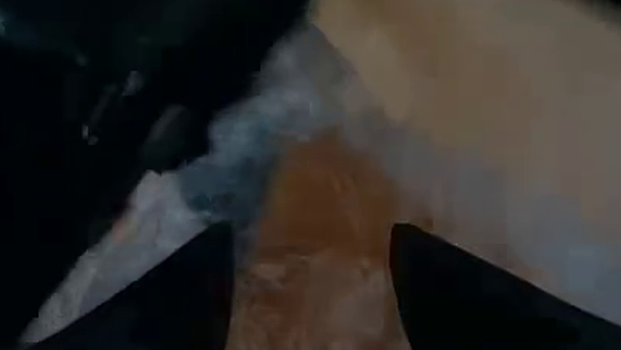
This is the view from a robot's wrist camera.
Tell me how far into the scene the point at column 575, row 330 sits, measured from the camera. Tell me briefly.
The point at column 575, row 330 appears at a camera distance of 65 mm.
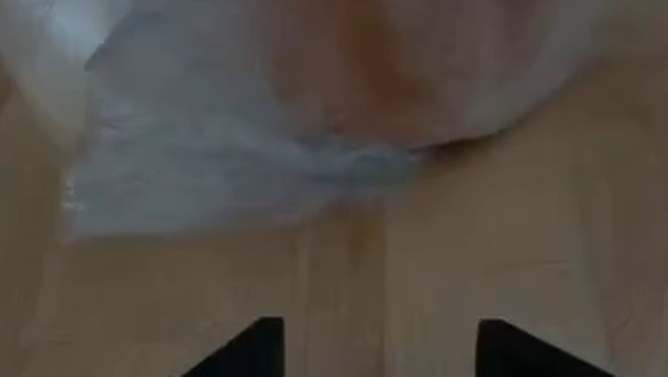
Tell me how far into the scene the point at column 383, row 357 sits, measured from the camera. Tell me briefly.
The point at column 383, row 357 appears at a camera distance of 125 mm.
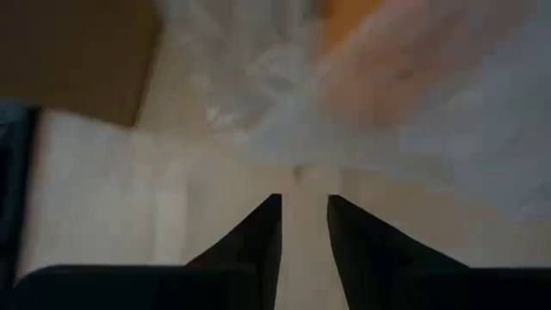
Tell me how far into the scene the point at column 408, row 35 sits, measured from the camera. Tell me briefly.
The point at column 408, row 35 appears at a camera distance of 243 mm.
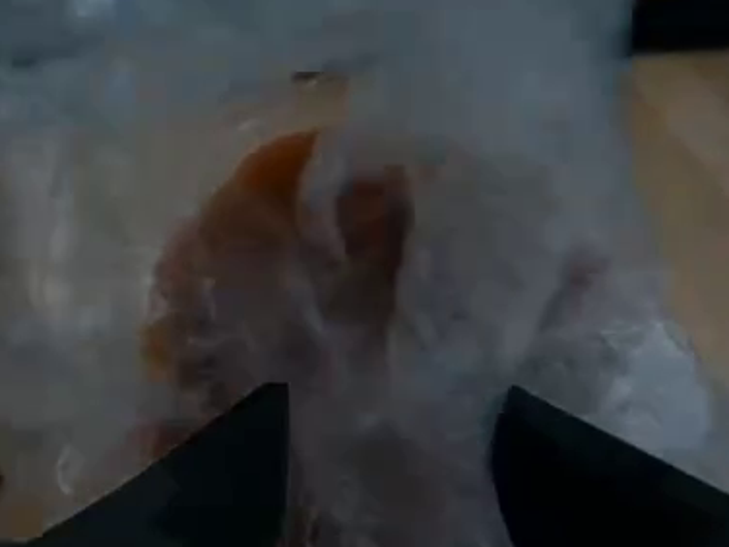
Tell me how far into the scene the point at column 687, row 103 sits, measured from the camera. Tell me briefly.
The point at column 687, row 103 appears at a camera distance of 391 mm.
